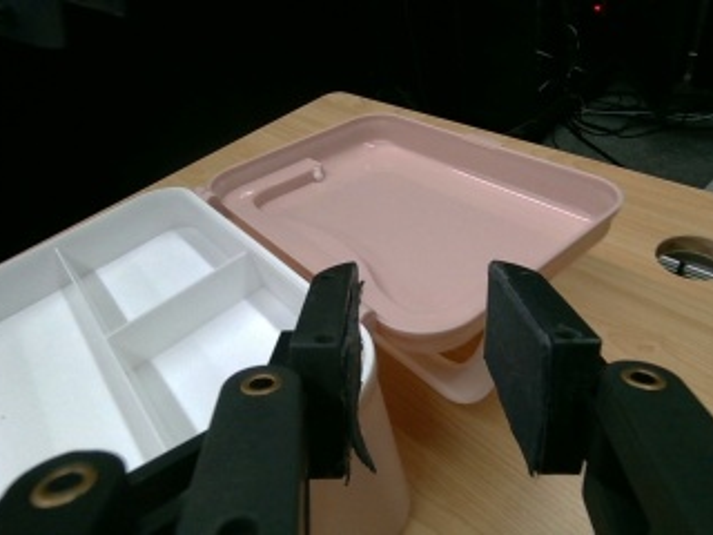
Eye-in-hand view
Q: What's the depth to the spot at (x=674, y=244) (inches)?
A: about 14.1 inches
Q: What's the depth to the tray @ (x=81, y=335) (inches)?
A: about 10.2 inches
Q: What's the depth to the lid @ (x=426, y=212) (inches)?
A: about 11.8 inches
Q: What's the depth to the spot at (x=377, y=257) (inches)?
A: about 10.7 inches
Q: What's the depth to the spot at (x=324, y=317) (inches)?
A: about 3.2 inches
Q: What's the depth to the spot at (x=16, y=464) (inches)?
A: about 8.1 inches
